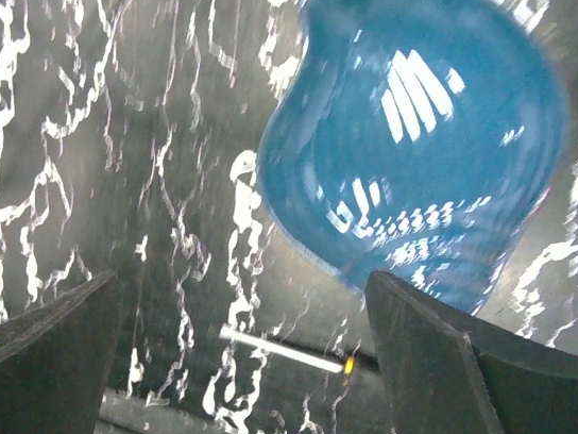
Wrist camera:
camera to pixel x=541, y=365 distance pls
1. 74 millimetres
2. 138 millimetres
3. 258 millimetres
1. 74 millimetres
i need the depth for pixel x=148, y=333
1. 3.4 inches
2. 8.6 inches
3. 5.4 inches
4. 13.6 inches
4. 13.6 inches
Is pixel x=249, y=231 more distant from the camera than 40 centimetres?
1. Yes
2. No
2. No
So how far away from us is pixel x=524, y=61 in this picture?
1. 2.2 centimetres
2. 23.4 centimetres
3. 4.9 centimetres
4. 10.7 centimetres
2. 23.4 centimetres
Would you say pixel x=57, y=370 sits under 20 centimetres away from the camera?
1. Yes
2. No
1. Yes
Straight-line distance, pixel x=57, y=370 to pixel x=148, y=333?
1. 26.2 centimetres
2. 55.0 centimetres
1. 26.2 centimetres
